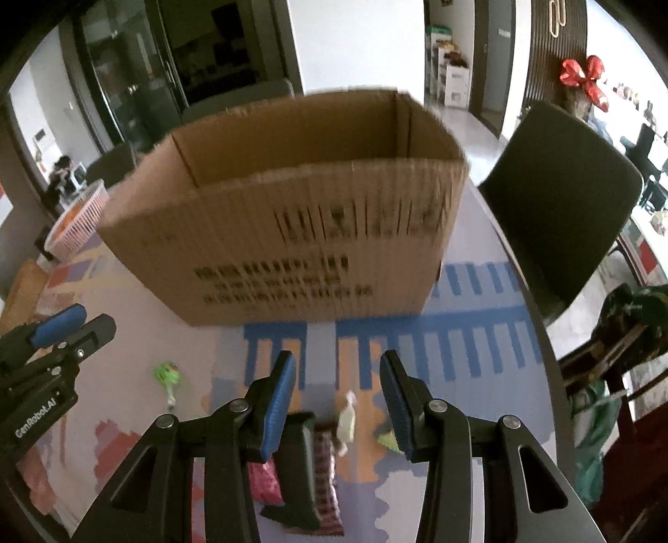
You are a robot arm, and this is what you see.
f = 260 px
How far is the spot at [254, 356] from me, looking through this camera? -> Approximately 0.216 m
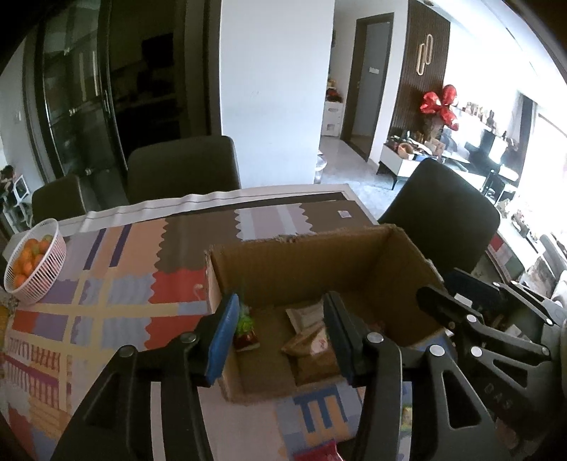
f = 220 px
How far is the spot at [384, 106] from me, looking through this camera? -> Approximately 1.942 m
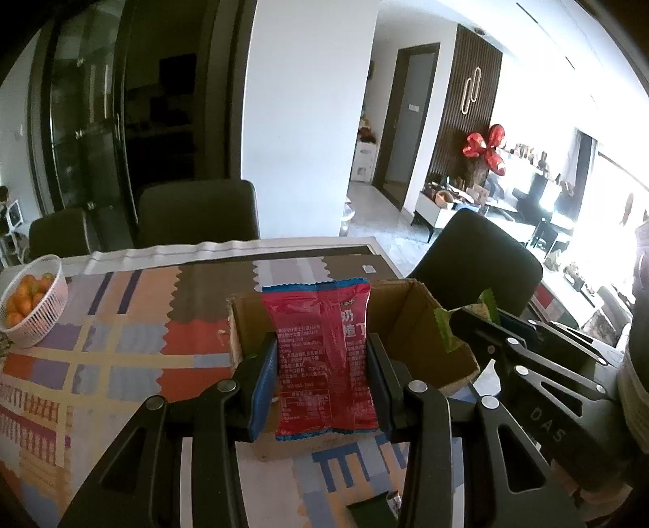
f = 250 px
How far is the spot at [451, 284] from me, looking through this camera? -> Approximately 0.732 m
